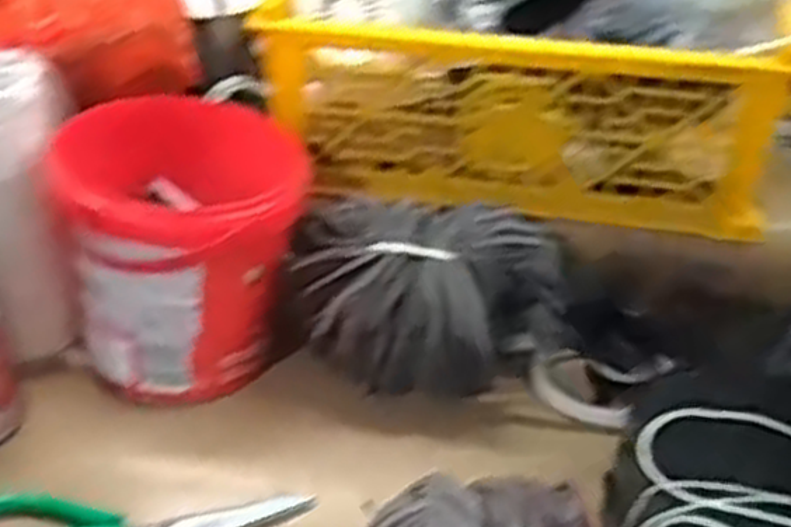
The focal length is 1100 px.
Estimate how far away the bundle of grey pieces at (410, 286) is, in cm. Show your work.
Edges: (292, 297), (566, 297)
Actual span ~ 15.0 cm
Span in pixels = 566 - 292 = 274 px
Depth = focal length * actual span / span in pixels = 1100 * 15.0 / 274 = 60.2 cm
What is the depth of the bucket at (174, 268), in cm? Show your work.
Edges: (174, 95), (174, 404)
Actual span ~ 17.5 cm
Span in pixels = 404 - 95 = 309 px
Depth = focal length * actual span / span in pixels = 1100 * 17.5 / 309 = 62.3 cm
